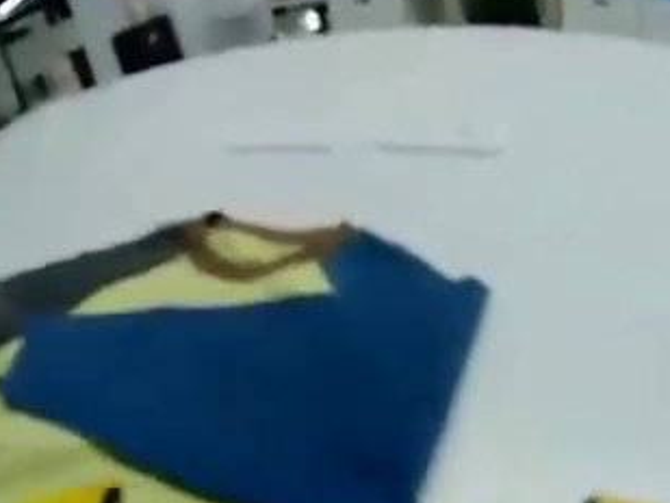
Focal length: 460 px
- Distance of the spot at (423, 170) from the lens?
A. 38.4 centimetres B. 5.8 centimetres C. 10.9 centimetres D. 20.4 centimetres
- A
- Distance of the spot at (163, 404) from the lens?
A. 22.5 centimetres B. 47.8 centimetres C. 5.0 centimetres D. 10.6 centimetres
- A
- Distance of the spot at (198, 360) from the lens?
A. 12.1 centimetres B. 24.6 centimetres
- B
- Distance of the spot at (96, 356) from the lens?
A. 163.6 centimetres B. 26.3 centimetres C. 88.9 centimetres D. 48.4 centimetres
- B
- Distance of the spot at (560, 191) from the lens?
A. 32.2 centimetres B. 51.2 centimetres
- A
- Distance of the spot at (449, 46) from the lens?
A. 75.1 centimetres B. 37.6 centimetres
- A
